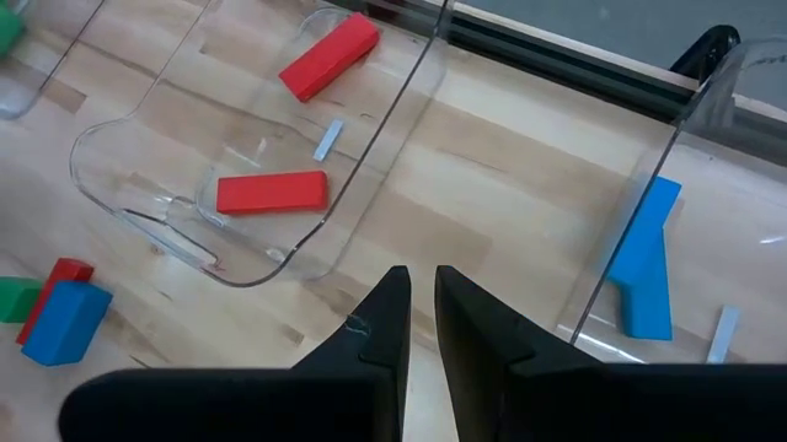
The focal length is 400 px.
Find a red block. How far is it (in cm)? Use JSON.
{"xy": [351, 41], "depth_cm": 34.0}
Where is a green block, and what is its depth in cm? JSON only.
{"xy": [20, 289], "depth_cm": 32.3}
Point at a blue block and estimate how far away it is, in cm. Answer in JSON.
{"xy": [75, 308], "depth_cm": 31.1}
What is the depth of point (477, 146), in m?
0.320
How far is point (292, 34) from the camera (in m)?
0.374
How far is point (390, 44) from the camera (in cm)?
35.4
